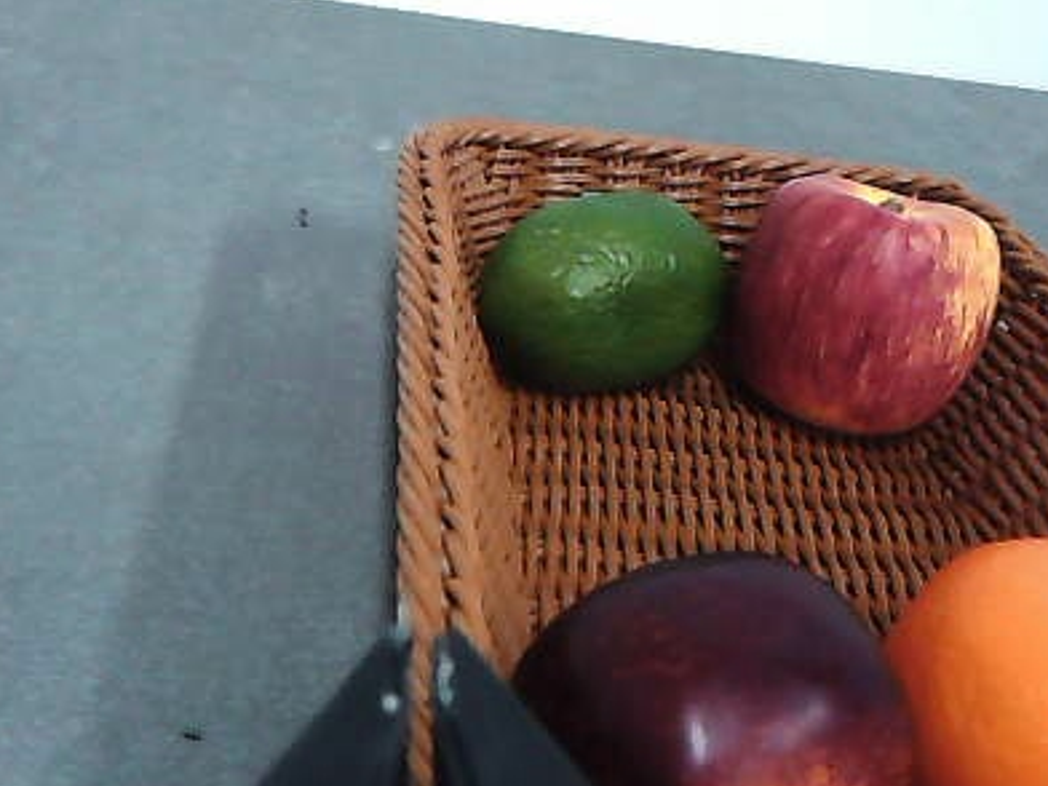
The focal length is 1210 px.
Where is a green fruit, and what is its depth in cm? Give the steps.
Pixel: (605, 292)
Edges: (596, 191), (609, 391)
Size in the image = sqrt((609 - 596)^2 + (391 - 191)^2) = 200 px
Actual size: about 5.8 cm
Depth = focal length * actual size / size in the image = 1210 * 5.8 / 200 = 35.1 cm
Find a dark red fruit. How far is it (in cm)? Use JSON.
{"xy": [720, 715], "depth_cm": 19.3}
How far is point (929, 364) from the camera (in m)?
0.334
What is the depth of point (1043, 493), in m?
0.322
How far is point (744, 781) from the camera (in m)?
0.189
